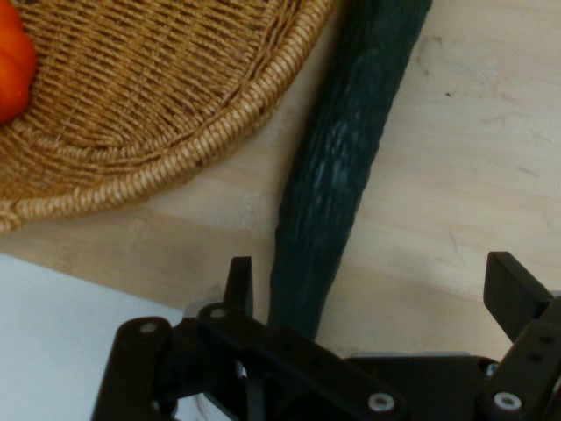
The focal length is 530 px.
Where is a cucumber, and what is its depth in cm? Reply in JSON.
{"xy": [330, 171], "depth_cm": 22.8}
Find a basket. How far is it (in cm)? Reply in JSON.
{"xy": [151, 88], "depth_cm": 28.7}
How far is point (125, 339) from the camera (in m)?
0.125
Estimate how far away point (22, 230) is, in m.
0.287
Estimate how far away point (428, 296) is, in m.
0.248
